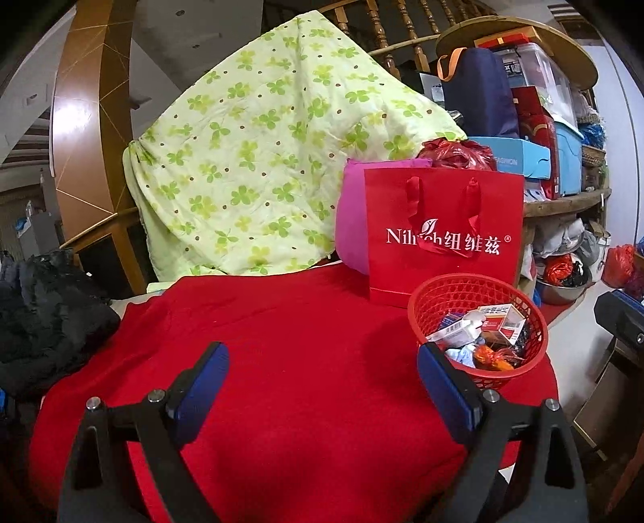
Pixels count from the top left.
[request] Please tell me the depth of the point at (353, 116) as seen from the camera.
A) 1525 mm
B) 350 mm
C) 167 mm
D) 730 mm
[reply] D)
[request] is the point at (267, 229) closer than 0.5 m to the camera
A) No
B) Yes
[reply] A)
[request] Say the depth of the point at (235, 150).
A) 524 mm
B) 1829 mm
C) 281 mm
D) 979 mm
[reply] D)
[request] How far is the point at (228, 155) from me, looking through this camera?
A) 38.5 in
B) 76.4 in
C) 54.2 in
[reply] A)
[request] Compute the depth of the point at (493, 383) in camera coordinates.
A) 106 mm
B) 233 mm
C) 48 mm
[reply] B)
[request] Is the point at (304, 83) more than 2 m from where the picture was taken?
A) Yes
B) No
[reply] B)
